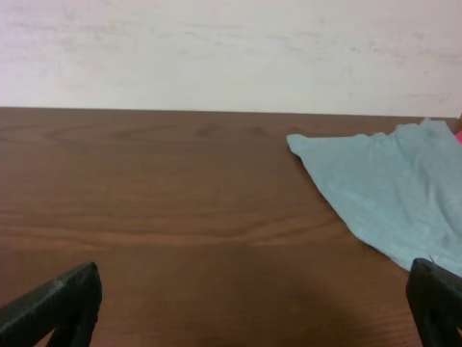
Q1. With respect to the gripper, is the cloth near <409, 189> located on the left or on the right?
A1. It's right for the cloth near <409, 189>.

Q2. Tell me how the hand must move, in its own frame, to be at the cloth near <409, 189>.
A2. Move 8.5 inches right, 5.0 inches down and 12.1 inches forward.

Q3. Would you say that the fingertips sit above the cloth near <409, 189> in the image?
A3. No.

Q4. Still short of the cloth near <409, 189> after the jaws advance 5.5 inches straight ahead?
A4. Yes

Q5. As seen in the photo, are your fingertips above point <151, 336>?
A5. Yes.

